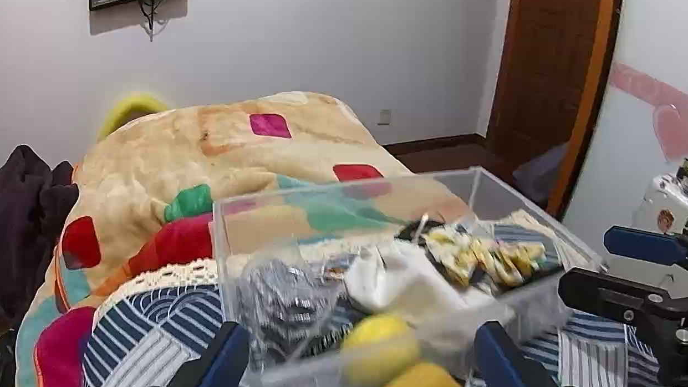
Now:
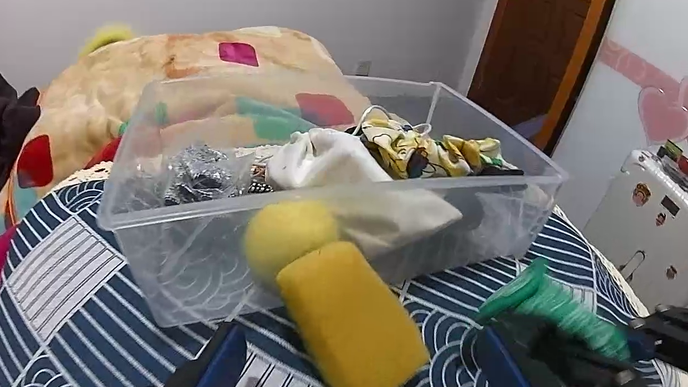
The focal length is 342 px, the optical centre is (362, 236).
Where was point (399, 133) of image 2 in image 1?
[459, 246]
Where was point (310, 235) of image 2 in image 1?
[405, 361]
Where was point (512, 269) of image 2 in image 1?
[556, 340]
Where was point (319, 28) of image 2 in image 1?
[334, 79]
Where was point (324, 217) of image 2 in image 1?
[417, 348]
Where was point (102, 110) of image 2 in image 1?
[143, 191]
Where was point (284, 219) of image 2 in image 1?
[388, 356]
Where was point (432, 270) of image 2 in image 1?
hidden
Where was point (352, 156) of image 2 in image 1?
[426, 280]
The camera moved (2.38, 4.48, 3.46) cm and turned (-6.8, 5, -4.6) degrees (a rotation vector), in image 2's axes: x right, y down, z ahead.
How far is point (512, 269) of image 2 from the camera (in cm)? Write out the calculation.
Same point in image 1: (556, 340)
Lens distortion: too large to triangulate
Depth by eye ~ 22.9 cm
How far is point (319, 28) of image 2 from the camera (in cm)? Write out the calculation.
Same point in image 1: (334, 79)
Lens distortion: too large to triangulate
Depth by eye ~ 142.4 cm
